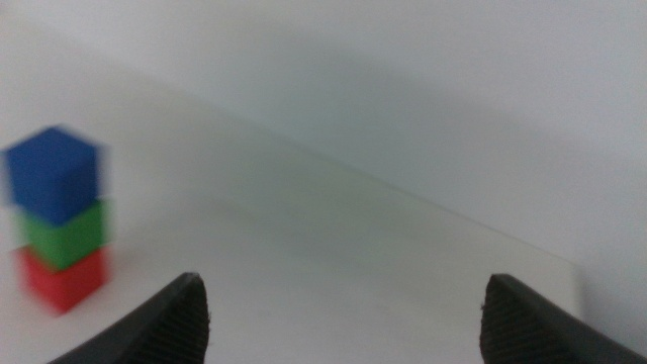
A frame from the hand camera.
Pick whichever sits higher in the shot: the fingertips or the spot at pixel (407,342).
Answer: The fingertips
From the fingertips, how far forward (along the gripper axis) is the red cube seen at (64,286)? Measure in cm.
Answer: About 23.7 centimeters
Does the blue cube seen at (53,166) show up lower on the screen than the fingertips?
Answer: No
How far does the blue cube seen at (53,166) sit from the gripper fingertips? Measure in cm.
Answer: About 30.7 centimeters
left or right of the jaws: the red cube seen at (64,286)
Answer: Left
